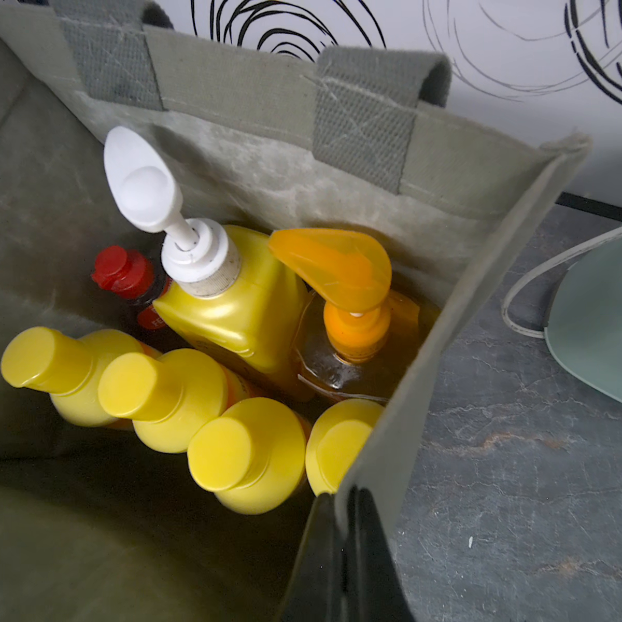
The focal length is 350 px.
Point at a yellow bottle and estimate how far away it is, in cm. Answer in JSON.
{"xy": [249, 448], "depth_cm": 14.3}
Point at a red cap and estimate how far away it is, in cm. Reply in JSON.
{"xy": [125, 270], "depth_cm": 21.8}
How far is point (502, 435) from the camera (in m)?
0.356
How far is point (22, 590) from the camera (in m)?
0.135
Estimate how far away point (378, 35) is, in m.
0.411
